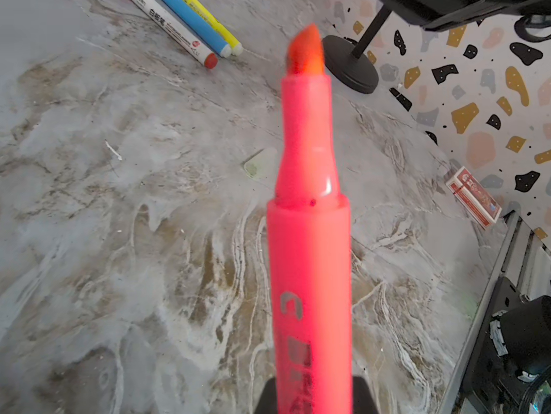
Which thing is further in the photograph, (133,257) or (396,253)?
(396,253)

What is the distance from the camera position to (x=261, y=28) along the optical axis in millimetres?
492

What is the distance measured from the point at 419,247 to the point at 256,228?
0.207 m

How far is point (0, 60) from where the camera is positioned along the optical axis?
275mm

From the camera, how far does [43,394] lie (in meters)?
0.186

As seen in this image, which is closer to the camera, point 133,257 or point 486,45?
point 133,257

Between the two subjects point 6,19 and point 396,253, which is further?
point 396,253

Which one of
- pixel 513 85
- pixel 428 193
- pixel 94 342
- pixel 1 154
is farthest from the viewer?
pixel 513 85

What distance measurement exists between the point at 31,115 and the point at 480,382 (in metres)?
0.417

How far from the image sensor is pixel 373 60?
2.209 feet

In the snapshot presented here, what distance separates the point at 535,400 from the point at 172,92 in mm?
473

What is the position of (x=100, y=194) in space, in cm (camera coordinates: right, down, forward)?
(-11.5, -0.8, 25.4)

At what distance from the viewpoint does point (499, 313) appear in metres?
0.364

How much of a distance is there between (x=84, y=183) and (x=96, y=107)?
0.228 feet

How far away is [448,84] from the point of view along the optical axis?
596 millimetres

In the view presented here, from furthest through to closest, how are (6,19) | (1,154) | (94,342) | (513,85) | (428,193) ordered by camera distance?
(513,85), (428,193), (6,19), (1,154), (94,342)

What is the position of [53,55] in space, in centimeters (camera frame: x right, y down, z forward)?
(-17.2, -11.2, 30.0)

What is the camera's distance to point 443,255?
40.5 cm

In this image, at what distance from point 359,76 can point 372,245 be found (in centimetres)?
29.3

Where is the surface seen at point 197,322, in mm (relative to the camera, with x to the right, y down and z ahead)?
(-48, 69, 236)

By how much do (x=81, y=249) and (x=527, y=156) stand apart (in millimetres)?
647

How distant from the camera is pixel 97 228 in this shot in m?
0.240

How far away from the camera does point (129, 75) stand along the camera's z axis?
325mm
